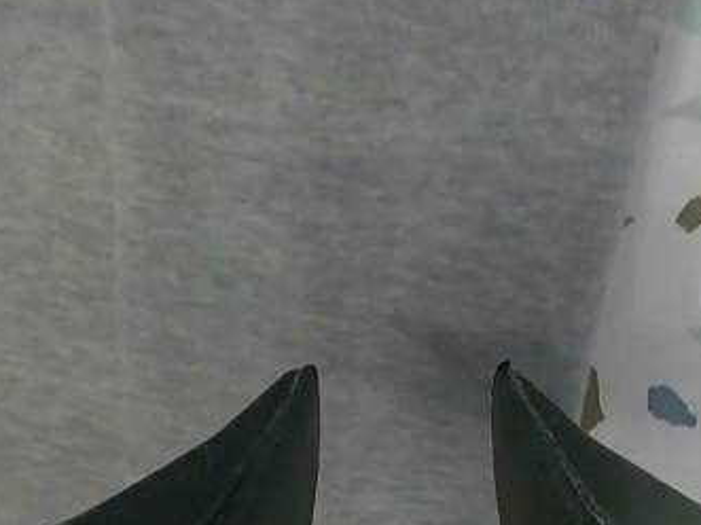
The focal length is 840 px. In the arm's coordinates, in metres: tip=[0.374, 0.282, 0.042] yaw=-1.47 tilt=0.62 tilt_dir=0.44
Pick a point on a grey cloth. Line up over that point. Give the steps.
Grey cloth: pixel (151, 87)
Where the gripper would land: (435, 335)
Offset right in the picture ≈ -0.059 m
Offset up in the picture ≈ 0.051 m
Picture right, in the arm's axes = (cos(yaw), sin(yaw)) = (cos(-1.47), sin(-1.47)) = (0.101, -0.995)
Picture up, in the arm's axes = (-sin(yaw), cos(yaw)) = (0.995, 0.101)
Move = offset right × picture right + offset up × picture up = -0.059 × (0.101, -0.995) + 0.051 × (0.995, 0.101) = (0.045, 0.064) m
Goal = tip + move = (0.374, 0.282) + (0.045, 0.064) = (0.419, 0.346) m
Length of the move = √(0.045² + 0.064²) = 0.078 m
Lined up to begin with (within 0.02 m)? 0.078 ≥ 0.02, so no
